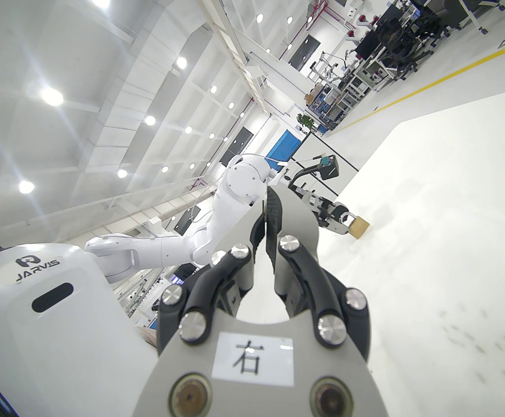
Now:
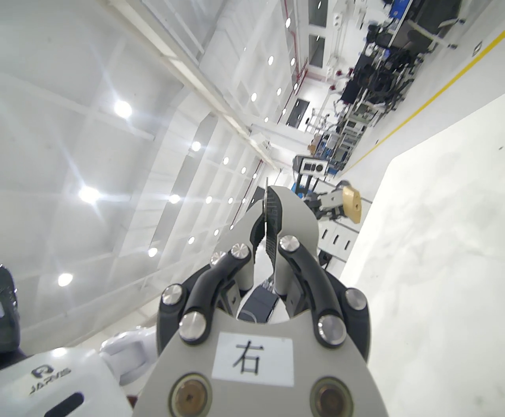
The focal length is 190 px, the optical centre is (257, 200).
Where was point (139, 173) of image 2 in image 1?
[114, 81]
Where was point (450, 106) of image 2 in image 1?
[456, 92]
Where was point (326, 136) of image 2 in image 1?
[327, 89]
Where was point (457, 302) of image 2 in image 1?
[431, 244]
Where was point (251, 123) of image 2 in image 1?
[250, 50]
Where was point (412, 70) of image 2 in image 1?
[436, 41]
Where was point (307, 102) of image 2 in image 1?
[317, 43]
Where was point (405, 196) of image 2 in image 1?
[402, 159]
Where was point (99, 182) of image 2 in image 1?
[65, 82]
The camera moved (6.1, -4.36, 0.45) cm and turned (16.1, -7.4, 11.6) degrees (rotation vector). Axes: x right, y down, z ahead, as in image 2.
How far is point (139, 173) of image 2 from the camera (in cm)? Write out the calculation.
Match in image 1: (114, 81)
Lens distortion: too large to triangulate
Estimated depth ≈ 304.6 cm
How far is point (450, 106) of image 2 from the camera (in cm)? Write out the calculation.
Match in image 1: (456, 92)
Lens distortion: too large to triangulate
Estimated depth ≈ 167.4 cm
